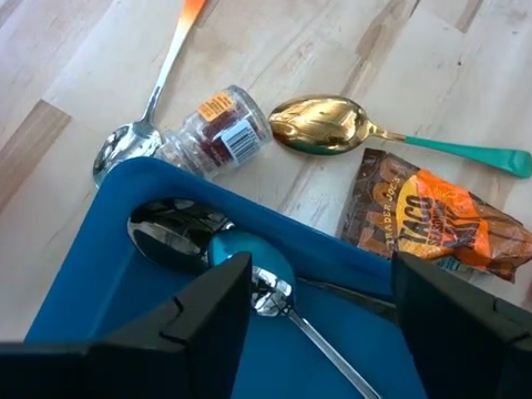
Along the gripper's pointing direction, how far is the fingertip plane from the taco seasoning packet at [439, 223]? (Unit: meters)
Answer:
The gripper's remaining advance to be level with the taco seasoning packet at [439, 223] is 0.117 m.
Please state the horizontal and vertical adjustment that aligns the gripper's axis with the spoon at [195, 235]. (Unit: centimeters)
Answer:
To line the gripper up with the spoon at [195, 235] in its own frame, it should move 6.1 cm to the left and 2.4 cm down.
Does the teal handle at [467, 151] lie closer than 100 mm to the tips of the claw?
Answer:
No.
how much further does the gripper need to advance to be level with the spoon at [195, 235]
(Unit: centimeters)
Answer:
Along the gripper's pointing direction, the spoon at [195, 235] lies ahead of the fingertips by 7.3 cm.
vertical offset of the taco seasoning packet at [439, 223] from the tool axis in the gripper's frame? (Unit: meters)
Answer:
For the arm to point straight at the taco seasoning packet at [439, 223], its up/down shift in the gripper's own frame is 0.036 m down.
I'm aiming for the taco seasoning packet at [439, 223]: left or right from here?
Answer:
In the photo, the taco seasoning packet at [439, 223] is found to the right of the gripper.
